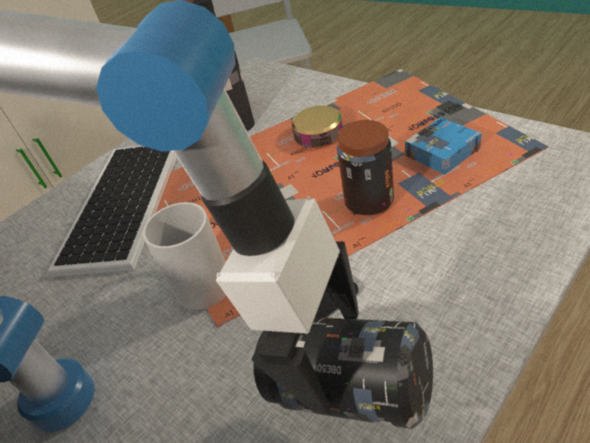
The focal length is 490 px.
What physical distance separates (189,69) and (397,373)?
254mm

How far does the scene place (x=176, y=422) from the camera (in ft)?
1.687

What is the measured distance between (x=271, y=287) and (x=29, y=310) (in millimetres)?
302

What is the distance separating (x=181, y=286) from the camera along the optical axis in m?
0.587

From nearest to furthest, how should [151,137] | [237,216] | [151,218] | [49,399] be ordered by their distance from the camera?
[151,137] → [237,216] → [49,399] → [151,218]

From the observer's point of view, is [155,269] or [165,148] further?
[155,269]

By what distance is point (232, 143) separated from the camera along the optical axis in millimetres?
272

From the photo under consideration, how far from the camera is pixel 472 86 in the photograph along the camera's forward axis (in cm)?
246.4

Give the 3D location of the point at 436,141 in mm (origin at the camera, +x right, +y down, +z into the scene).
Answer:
(210, -119, 733)

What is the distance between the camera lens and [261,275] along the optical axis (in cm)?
30.2

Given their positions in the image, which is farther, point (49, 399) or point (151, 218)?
point (151, 218)

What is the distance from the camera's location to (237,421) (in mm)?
503

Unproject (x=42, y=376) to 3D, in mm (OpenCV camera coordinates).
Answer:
(-255, 156, 498)

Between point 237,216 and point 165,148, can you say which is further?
point 237,216

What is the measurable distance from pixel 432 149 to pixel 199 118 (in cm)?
54.1

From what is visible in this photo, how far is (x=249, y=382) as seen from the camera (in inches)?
20.97

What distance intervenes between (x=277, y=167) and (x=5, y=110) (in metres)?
1.086

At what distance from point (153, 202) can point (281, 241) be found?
0.513 meters

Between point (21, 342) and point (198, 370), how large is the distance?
0.603 ft

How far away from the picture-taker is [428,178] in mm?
718

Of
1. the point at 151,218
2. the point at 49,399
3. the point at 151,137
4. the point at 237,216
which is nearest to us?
the point at 151,137

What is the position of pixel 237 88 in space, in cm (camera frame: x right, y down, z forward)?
(-9.9, -22.9, 85.0)

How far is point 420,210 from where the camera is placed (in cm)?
67.3
